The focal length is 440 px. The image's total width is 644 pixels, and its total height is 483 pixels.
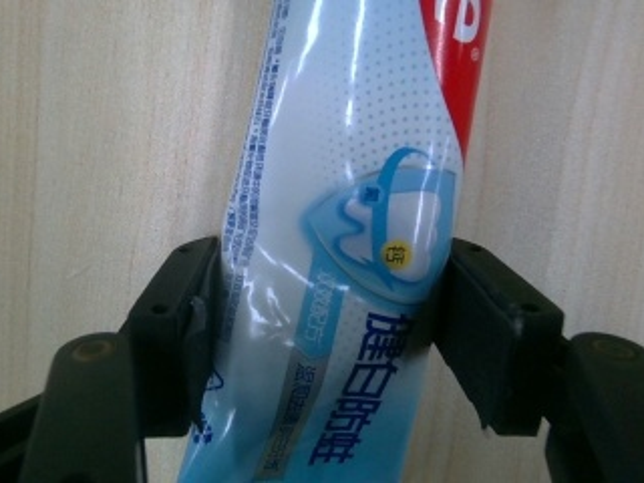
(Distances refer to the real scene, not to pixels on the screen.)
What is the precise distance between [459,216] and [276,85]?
6.3 centimetres

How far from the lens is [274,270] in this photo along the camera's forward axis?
0.077 meters

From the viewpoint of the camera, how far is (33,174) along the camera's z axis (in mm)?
103

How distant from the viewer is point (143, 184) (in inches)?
4.17

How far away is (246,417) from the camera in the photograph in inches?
3.06

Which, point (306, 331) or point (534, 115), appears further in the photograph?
point (534, 115)

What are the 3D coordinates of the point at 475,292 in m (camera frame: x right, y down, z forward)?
(0.026, 0.009, 0.078)

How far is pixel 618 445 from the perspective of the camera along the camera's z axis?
2.05 inches

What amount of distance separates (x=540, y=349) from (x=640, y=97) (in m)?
0.085

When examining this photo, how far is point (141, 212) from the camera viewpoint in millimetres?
107

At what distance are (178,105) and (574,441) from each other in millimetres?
103

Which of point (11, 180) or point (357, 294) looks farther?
point (11, 180)

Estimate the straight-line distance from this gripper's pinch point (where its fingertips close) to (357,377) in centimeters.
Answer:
3.9

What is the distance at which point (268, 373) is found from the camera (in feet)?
0.252

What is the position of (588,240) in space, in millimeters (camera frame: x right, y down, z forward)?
(69, 0, 120)

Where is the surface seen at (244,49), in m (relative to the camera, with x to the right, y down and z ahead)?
(-0.019, -0.047, 0.105)

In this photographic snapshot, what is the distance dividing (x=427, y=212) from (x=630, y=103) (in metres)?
0.079

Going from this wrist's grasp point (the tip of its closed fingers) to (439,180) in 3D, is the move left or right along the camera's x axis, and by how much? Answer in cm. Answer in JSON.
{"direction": "right", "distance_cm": 2.0}

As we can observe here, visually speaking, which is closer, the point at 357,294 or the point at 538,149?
the point at 357,294

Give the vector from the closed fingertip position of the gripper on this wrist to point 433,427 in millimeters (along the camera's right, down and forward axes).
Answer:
(31, 45, 11)

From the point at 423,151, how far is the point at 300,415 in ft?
0.166

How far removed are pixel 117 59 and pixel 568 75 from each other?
112mm

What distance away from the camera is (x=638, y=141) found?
118 millimetres

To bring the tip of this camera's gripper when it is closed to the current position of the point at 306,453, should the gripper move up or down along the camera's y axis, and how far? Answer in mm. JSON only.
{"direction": "down", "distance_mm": 32}

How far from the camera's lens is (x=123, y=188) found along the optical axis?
10.5 cm
